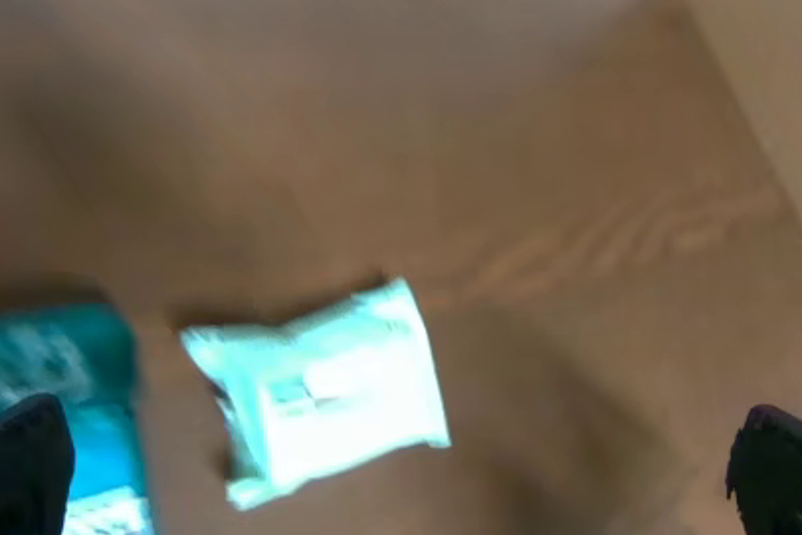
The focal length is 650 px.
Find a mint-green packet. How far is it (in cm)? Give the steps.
Position in the image: (323, 381)
Endpoints: (299, 320), (344, 470)
Span in pixels = √((344 − 299)² + (470 − 320)²) = 157 px
Real span ≈ 7.3 cm
Depth = focal length × real span ÷ span in pixels = 650 × 7.3 ÷ 157 = 30.2 cm
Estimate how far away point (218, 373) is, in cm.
27.7
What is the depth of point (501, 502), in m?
0.360
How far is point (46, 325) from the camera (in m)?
0.239
